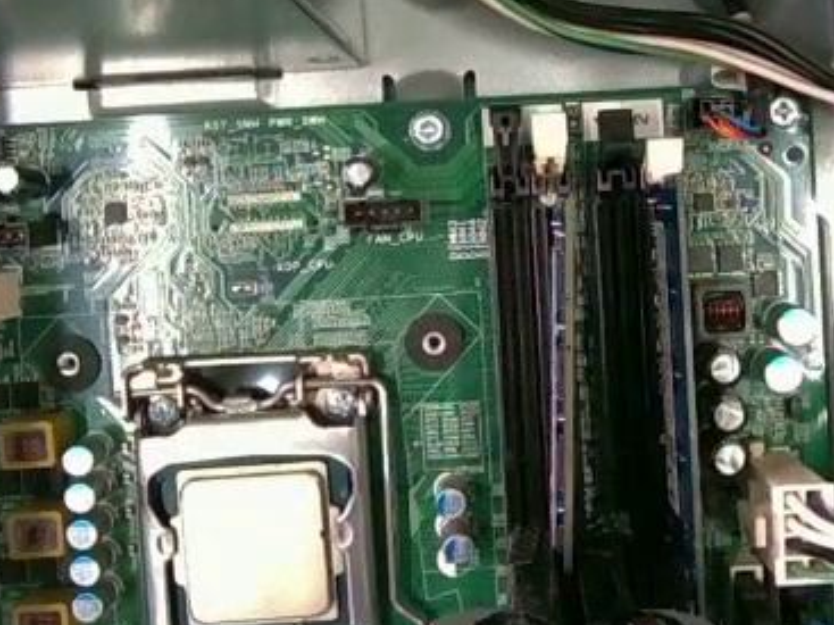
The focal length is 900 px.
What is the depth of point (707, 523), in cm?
18.6
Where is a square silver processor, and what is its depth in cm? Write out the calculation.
Pixel: (255, 553)
Endpoints: (179, 551), (331, 541)
Apparent size = sqrt((331 - 179)^2 + (551 - 541)^2) = 152 px
Real size: about 3.1 cm
Distance from the camera = focal length * real size / apparent size = 900 * 3.1 / 152 = 18.4 cm
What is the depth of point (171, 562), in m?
0.181
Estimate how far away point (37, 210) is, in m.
0.185
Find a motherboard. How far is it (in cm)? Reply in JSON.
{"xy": [164, 398], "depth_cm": 18.3}
